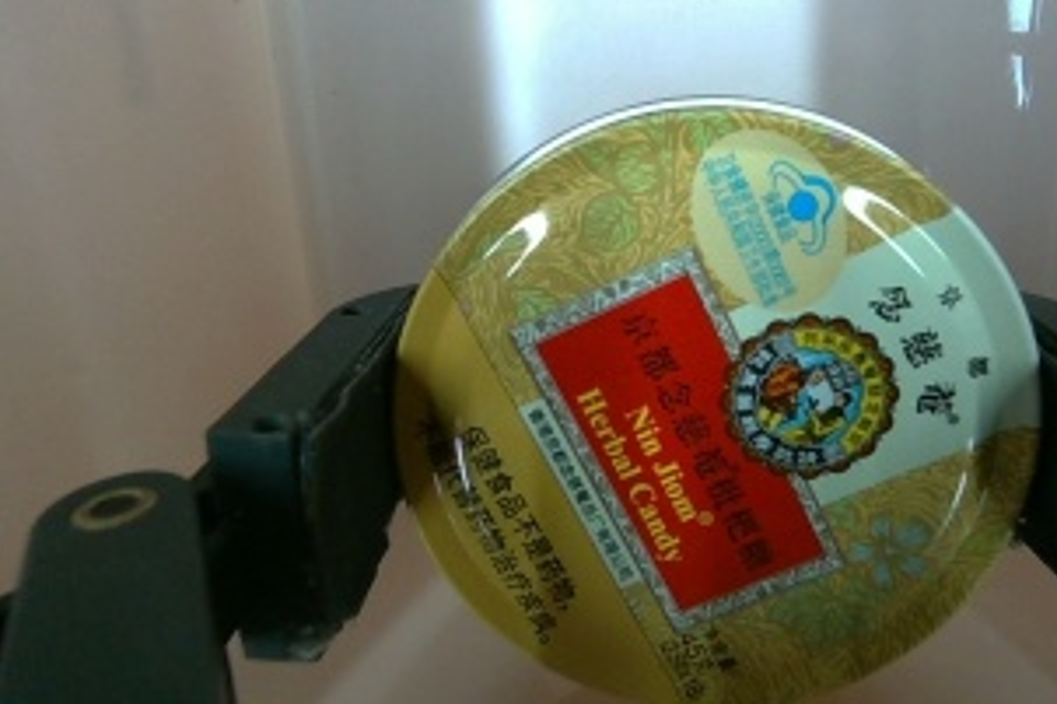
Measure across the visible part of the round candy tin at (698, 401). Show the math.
Real size ≈ 6.1 cm
Edges: (397, 401), (1037, 401)
Apparent size = 1037 - 397 = 640 px
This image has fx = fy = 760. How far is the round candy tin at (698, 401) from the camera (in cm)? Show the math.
Depth = focal length · real size / apparent size = 760 · 6.1 / 640 = 7.2 cm
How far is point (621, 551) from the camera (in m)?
0.074
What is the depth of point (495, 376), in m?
0.071
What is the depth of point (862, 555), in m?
0.073
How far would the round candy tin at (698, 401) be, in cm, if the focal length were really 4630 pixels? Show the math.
Depth = focal length · real size / apparent size = 4630 · 6.1 / 640 = 44.1 cm
